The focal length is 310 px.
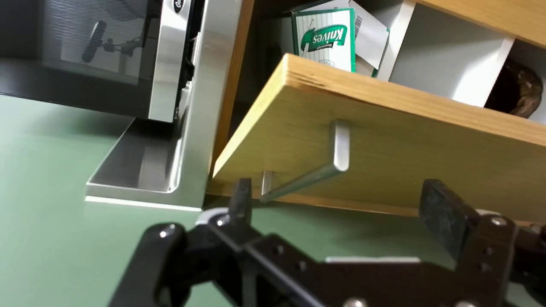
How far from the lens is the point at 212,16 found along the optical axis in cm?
32.8

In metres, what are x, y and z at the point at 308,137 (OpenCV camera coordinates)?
(0.024, -0.012, 0.232)

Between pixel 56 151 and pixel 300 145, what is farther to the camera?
pixel 56 151

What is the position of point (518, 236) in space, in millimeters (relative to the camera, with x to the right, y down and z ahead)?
(87, 30, 113)

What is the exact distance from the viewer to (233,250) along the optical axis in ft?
0.325

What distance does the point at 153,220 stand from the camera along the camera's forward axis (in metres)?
0.374

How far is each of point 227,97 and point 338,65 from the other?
0.146 meters

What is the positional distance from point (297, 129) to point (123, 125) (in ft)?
1.630

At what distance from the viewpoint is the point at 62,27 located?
460mm

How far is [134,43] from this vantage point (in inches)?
19.32

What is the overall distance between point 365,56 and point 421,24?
0.577 feet

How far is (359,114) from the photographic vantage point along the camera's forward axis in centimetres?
18.7

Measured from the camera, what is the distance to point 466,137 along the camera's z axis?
20.7cm

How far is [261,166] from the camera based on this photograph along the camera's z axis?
1.030ft

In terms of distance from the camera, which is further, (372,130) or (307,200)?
(307,200)

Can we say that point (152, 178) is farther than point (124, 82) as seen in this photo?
No

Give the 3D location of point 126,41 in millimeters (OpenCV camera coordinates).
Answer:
(-233, -176, 487)

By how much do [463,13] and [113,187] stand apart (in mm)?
512

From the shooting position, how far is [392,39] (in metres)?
0.427

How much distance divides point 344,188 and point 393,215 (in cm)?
17.8

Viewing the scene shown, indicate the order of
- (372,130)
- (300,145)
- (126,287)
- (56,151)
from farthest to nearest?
1. (56,151)
2. (300,145)
3. (372,130)
4. (126,287)

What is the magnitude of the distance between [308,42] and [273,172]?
0.184 meters

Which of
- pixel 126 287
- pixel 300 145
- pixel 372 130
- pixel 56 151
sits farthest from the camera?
pixel 56 151
